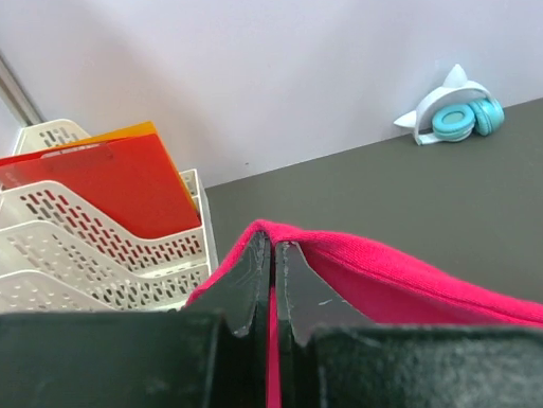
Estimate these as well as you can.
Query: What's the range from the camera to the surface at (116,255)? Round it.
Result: 73 centimeters
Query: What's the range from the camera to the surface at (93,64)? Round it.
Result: 68 centimeters
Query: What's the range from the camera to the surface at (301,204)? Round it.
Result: 85 centimeters
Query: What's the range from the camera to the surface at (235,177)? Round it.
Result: 93 centimeters
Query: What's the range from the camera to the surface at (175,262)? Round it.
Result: 78 centimeters
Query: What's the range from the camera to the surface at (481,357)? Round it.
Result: 3 centimeters
